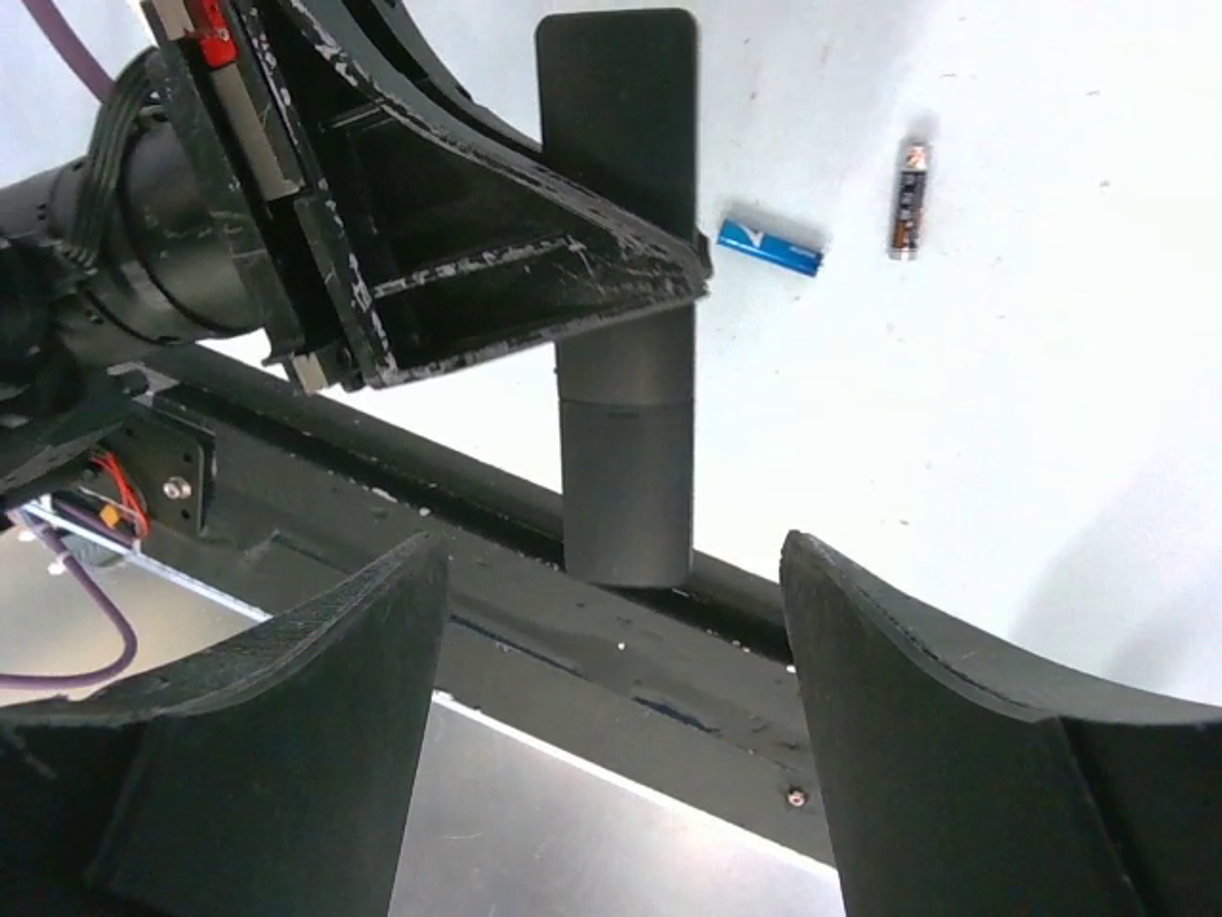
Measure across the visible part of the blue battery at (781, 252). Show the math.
Actual size ≈ 4.3 cm
Edges: (720, 229), (820, 267)
Apparent size = √((820 - 720)² + (267 - 229)²) = 107 px
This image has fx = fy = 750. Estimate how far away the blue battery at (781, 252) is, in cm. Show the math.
Depth = focal length × actual size / apparent size = 750 × 4.3 / 107 = 30.1 cm
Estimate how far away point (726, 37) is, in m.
0.283
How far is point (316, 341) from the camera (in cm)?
18.2
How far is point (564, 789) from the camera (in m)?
0.461
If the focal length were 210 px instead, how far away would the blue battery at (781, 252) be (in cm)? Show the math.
Depth = focal length × actual size / apparent size = 210 × 4.3 / 107 = 8.4 cm
